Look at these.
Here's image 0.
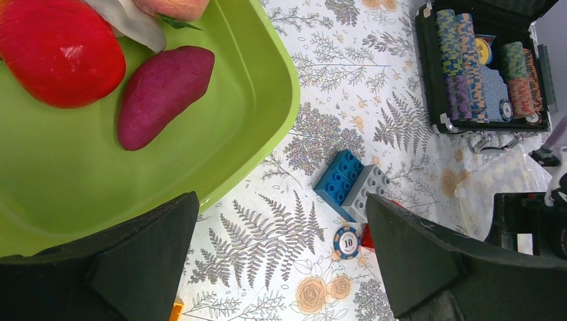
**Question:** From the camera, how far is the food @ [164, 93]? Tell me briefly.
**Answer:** Estimated at 239 millimeters.

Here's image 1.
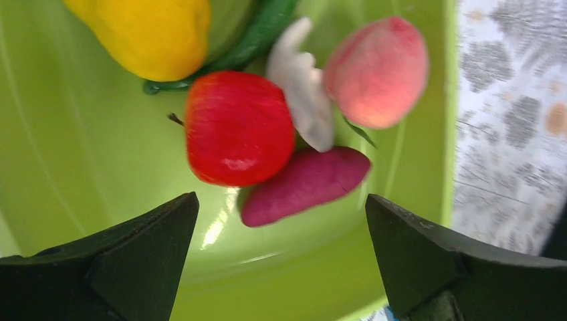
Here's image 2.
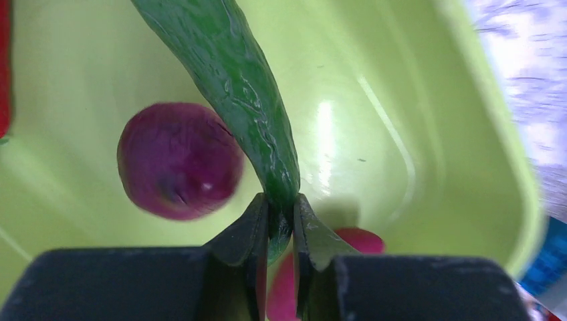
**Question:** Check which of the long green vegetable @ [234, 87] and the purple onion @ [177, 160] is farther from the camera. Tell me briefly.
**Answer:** My answer is the purple onion.

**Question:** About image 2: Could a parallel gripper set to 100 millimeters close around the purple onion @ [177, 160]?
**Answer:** yes

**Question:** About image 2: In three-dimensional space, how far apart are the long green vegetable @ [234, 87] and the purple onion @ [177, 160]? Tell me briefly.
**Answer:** Straight line: 62 millimeters.

